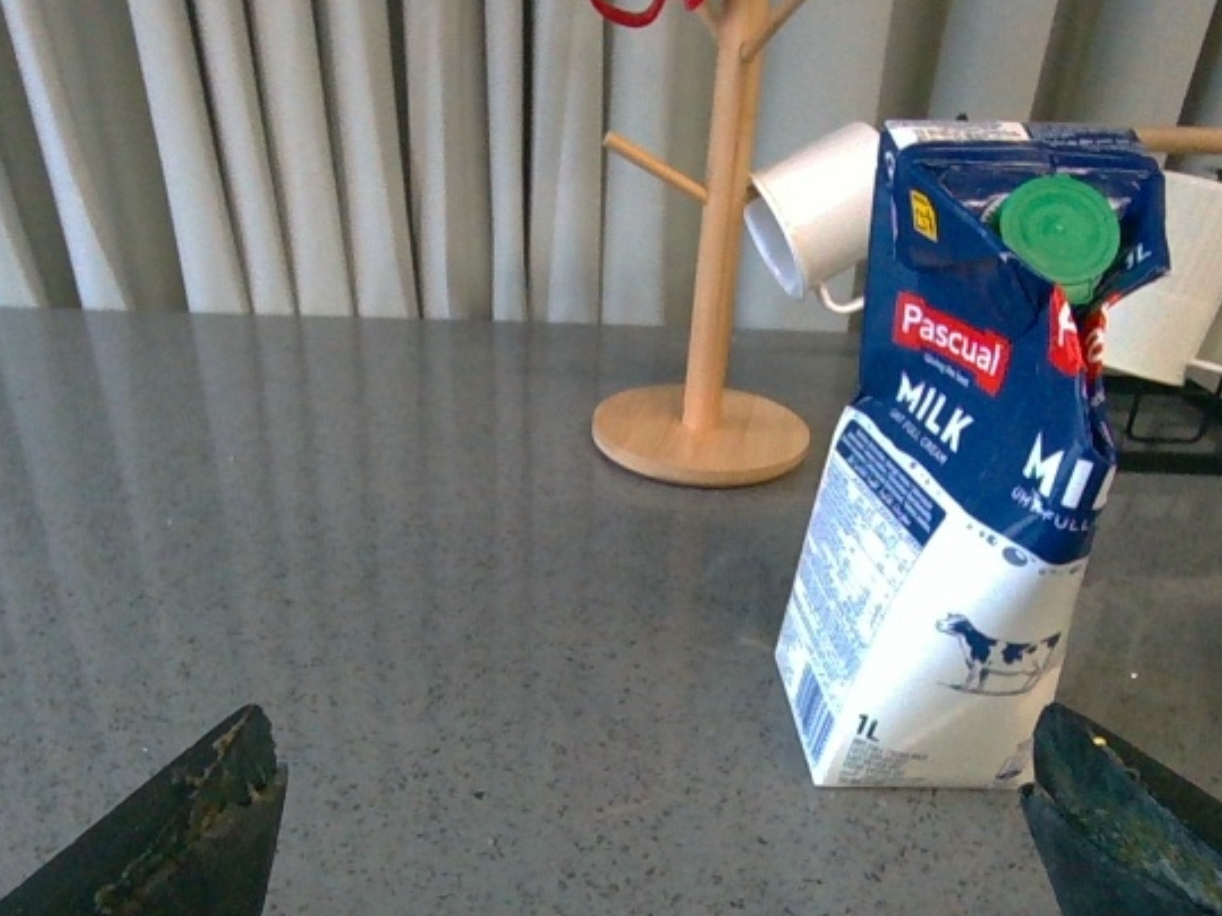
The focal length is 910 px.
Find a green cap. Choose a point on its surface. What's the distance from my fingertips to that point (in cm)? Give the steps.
Where the fingertips would meet: at (636, 719), depth ≈ 10.2 cm
Green cap: at (1059, 225), depth ≈ 21.9 cm
Forward = object depth − fingertip depth = 21.9 − 10.2 = 11.7 cm
Right of the fingertips ≈ 11.4 cm
Down from the fingertips ≈ -9.5 cm
Straight-line distance = √(forward² + right² + down²) = √(11.7² + 11.4² + (-9.5)²) = 18.9 cm
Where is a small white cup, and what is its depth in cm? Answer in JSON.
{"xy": [1159, 327], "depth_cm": 46.2}
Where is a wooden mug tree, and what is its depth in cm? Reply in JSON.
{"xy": [706, 434], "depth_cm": 52.6}
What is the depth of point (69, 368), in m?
0.621
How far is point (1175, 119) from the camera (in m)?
0.647
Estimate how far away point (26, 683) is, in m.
0.332
